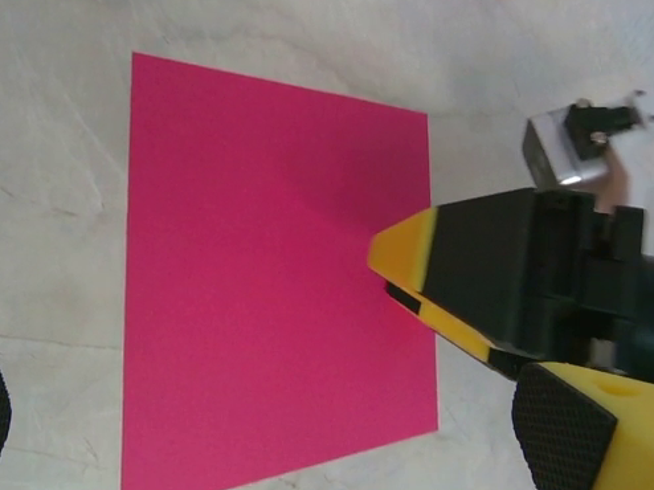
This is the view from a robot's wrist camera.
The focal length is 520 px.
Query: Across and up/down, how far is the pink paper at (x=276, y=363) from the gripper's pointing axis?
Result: right 1.0cm and down 10.8cm
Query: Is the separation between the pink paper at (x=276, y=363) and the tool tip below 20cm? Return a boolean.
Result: true
